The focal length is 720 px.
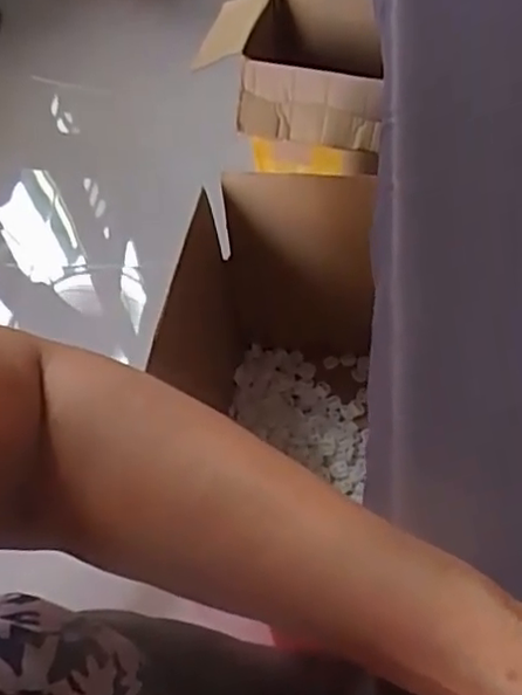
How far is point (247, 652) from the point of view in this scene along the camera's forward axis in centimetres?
39.9

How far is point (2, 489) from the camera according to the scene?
0.964ft

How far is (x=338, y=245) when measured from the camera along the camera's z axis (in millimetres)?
864

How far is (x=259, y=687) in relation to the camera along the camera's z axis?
384 millimetres

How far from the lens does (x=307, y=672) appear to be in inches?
15.24

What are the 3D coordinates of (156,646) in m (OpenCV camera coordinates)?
(-0.055, 0.163, 0.395)

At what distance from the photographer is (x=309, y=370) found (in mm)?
959

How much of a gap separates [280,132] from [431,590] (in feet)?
2.98

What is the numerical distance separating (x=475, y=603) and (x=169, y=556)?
114 mm

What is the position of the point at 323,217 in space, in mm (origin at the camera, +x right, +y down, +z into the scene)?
(75, -147, 821)

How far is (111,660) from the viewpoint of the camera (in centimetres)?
32.2

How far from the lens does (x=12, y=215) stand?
2.64m

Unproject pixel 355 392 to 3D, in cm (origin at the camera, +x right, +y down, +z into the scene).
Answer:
(12.7, 6.1, 93.5)

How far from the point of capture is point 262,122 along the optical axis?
1043mm
